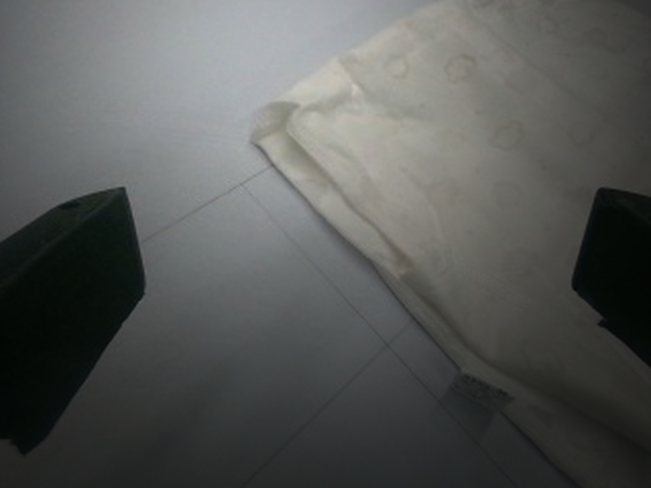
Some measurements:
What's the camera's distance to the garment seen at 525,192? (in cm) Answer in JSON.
{"value_cm": 22.0}
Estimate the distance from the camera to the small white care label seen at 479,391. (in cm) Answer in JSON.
{"value_cm": 15.9}
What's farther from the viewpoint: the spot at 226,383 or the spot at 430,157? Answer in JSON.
{"value": "spot at 430,157"}
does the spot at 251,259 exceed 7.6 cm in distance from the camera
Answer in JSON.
{"value": true}
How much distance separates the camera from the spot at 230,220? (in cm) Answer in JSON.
{"value_cm": 18.5}
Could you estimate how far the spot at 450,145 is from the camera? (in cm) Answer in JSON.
{"value_cm": 22.6}
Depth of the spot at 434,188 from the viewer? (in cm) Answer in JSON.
{"value_cm": 21.1}
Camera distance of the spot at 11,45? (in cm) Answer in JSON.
{"value_cm": 20.4}
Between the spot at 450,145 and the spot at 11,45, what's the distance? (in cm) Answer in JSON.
{"value_cm": 21.5}
